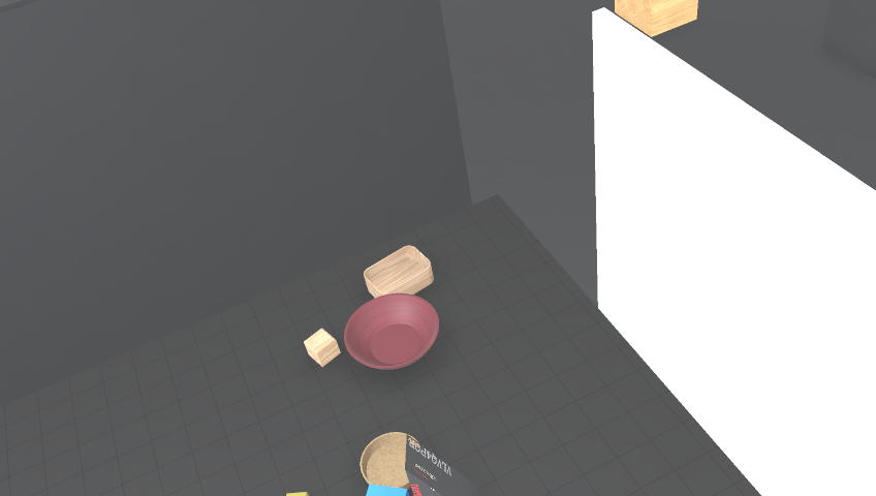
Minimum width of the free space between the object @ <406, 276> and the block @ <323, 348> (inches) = 3.6 in
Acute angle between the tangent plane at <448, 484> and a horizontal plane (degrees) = 62 deg
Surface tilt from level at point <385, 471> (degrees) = 0 deg
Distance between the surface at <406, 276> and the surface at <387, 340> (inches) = 4.7 in
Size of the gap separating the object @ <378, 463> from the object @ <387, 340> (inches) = 3.4 in
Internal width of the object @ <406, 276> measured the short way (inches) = 2.2 in
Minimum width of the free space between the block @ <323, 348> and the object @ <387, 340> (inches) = 0.5 in
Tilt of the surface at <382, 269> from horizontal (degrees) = 89 deg
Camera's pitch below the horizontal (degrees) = 43 deg
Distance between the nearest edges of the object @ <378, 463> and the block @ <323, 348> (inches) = 5.9 in
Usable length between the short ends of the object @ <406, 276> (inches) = 3.2 in
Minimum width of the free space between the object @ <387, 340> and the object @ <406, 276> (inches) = 0.3 in
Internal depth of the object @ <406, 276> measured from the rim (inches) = 1.1 in
